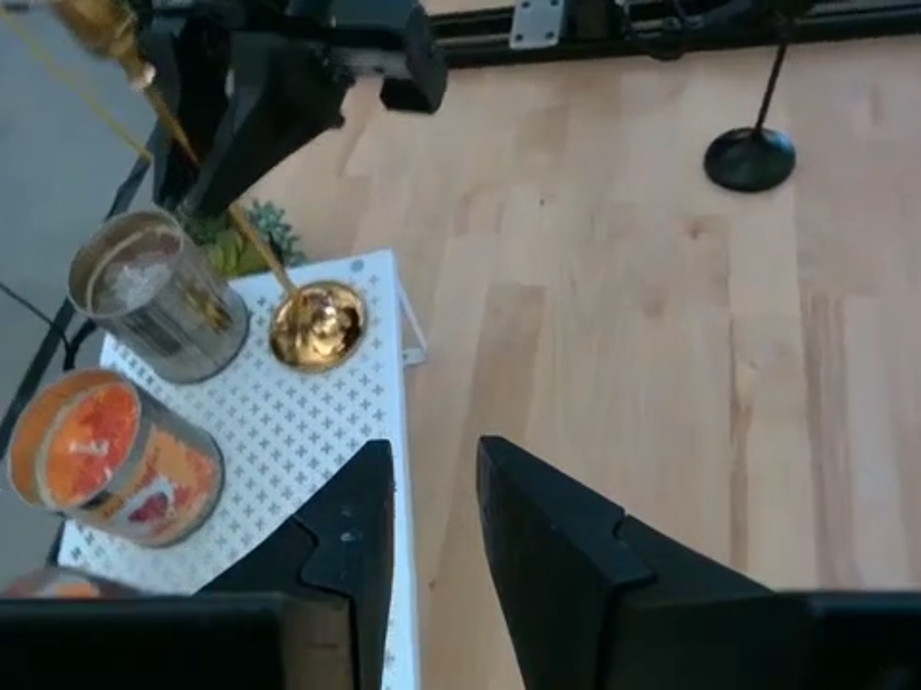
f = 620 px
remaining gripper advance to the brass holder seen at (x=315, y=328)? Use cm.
27.9 cm
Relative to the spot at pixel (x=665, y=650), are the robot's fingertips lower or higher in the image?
Higher
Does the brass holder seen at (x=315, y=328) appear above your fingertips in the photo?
Yes
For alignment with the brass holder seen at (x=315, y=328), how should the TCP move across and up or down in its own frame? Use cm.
Left: 4.7 cm; down: 6.6 cm
